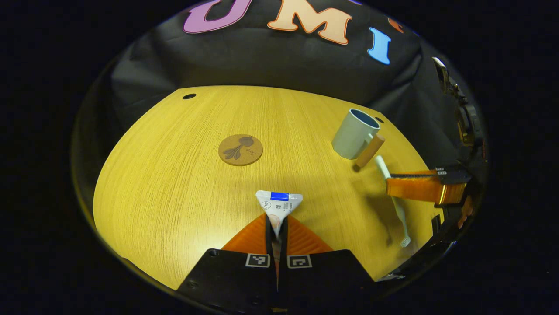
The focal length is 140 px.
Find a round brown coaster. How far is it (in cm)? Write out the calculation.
Position in the image: (241, 149)
Opposite edges: (218, 149), (262, 149)
Size in the image = 262 - 218 = 44 px
Physical size ≈ 7.4 cm
Distance = focal length × physical size / size in the image = 140 × 7.4 / 44 = 23.5 cm
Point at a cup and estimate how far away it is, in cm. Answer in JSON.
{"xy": [360, 127], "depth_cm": 20.0}
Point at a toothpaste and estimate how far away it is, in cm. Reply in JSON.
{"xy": [278, 202], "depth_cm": 13.6}
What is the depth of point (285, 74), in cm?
49.1
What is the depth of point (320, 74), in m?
0.487
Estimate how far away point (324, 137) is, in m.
0.299
